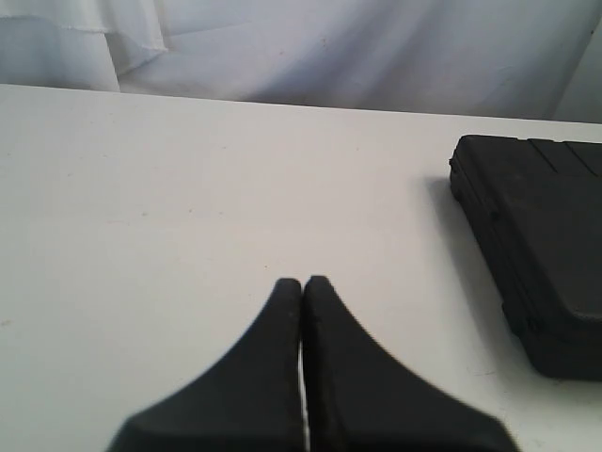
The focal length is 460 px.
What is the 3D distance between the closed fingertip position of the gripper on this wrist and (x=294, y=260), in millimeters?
282

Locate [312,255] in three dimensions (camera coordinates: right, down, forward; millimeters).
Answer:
(12, 44, 407)

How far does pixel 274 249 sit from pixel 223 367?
0.338 metres

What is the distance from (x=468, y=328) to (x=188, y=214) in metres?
0.267

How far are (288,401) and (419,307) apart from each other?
1.051 feet

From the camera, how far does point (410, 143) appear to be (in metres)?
0.597

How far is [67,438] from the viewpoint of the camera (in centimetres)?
26.8

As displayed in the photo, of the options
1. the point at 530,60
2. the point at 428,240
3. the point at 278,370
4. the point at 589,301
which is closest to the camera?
the point at 278,370

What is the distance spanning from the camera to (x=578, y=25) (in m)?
0.782

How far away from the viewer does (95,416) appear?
280 millimetres

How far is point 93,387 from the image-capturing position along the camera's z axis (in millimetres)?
295

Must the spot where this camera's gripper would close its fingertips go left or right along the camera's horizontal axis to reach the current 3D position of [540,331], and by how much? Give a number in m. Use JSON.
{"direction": "right", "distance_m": 0.157}

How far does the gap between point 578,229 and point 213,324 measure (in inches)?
11.25

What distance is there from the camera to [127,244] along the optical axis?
1.338ft

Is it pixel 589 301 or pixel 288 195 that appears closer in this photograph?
pixel 589 301

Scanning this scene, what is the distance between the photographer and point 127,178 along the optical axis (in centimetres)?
49.5

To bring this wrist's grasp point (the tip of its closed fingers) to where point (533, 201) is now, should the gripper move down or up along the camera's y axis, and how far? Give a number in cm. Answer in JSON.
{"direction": "up", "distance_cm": 3.5}

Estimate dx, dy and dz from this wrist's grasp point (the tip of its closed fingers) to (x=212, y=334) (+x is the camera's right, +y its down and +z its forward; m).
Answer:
(-0.064, 0.061, 0.213)

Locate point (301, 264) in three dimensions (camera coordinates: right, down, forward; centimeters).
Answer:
(0.2, 5.1, 39.7)

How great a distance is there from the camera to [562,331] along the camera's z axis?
0.960ft

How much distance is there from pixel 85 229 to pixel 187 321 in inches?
6.00

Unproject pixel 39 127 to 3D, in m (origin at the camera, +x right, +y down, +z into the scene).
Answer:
(-0.323, -0.097, 0.583)

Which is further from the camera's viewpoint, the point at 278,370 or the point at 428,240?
the point at 428,240

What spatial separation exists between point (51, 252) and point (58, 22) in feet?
1.708

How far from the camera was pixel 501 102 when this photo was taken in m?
0.866

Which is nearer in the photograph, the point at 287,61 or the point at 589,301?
the point at 589,301

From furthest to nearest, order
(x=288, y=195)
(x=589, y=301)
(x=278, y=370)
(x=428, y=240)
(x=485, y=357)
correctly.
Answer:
(x=288, y=195) → (x=428, y=240) → (x=485, y=357) → (x=589, y=301) → (x=278, y=370)
